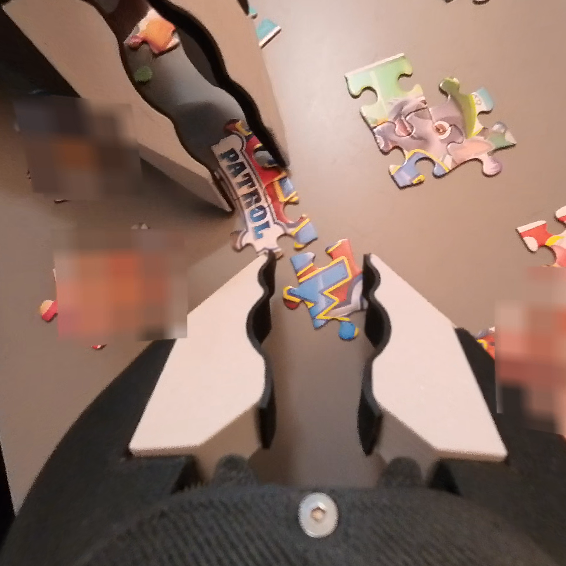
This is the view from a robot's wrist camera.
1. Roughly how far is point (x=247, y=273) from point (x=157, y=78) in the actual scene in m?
0.166 m
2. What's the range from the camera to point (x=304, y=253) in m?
0.174 m
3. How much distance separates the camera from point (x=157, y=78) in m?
0.213 m
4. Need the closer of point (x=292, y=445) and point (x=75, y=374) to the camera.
point (x=292, y=445)
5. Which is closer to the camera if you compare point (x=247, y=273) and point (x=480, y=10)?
point (x=247, y=273)
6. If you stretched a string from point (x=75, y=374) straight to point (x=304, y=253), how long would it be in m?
0.132 m
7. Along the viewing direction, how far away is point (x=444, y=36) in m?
0.186 m
